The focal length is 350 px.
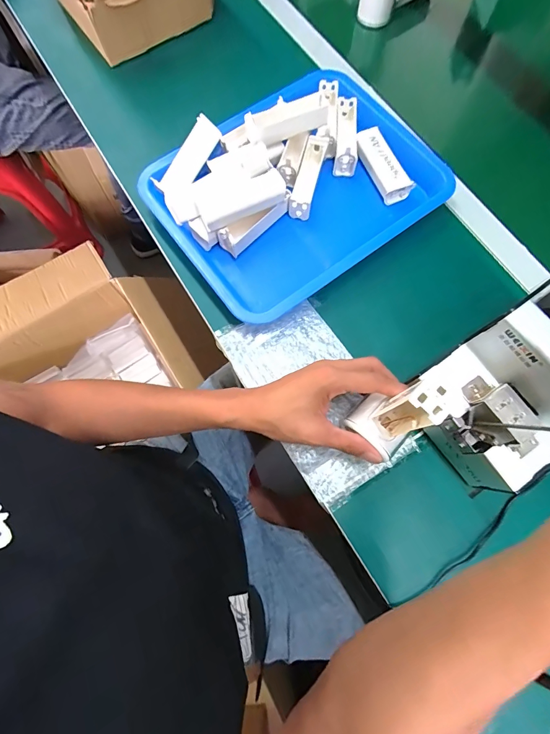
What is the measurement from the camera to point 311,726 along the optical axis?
23.6 centimetres

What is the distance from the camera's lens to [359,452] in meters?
0.323

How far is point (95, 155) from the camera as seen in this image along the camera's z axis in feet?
3.277

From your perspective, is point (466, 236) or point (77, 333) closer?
point (466, 236)

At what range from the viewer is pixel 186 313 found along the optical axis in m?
0.967

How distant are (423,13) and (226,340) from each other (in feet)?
2.382

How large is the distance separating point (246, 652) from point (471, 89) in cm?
139.5

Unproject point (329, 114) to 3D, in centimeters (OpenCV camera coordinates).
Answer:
(6.9, -31.8, 43.9)

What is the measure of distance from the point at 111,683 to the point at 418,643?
17.6 centimetres

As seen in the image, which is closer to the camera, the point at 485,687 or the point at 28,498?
the point at 485,687

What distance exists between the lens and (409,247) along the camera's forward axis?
462 mm

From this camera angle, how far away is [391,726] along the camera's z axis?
205mm

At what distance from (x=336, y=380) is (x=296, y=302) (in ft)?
0.380

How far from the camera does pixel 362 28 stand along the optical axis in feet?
1.962

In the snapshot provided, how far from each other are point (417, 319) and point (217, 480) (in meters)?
0.367

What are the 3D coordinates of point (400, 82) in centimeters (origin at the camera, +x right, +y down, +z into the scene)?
(35.5, -80.6, 98.4)

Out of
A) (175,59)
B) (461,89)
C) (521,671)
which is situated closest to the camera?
(521,671)

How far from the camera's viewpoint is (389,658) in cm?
22.0

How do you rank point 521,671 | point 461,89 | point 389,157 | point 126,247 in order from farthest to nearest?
point 126,247 > point 461,89 > point 389,157 > point 521,671

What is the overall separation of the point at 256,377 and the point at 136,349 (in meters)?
0.675

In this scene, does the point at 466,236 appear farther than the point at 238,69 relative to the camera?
No

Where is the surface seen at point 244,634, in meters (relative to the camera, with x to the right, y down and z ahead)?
(-0.035, 0.310, 0.404)

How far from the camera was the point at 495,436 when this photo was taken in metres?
0.294
